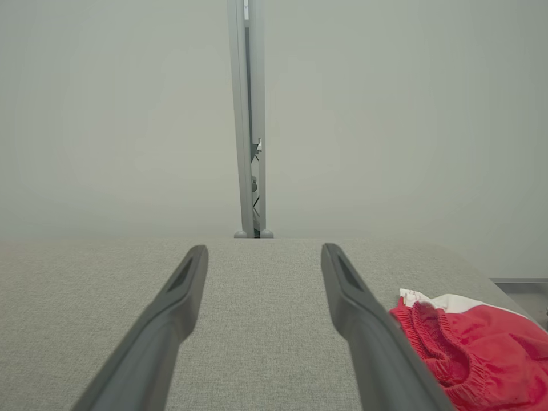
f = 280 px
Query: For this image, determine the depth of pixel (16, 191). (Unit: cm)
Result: Looks like 75.0 cm.
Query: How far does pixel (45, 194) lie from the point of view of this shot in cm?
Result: 75.8 cm.
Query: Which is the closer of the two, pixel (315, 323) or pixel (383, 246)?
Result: Pixel (315, 323) is nearer.
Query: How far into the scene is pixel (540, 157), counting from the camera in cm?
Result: The camera is 73.4 cm from pixel (540, 157).
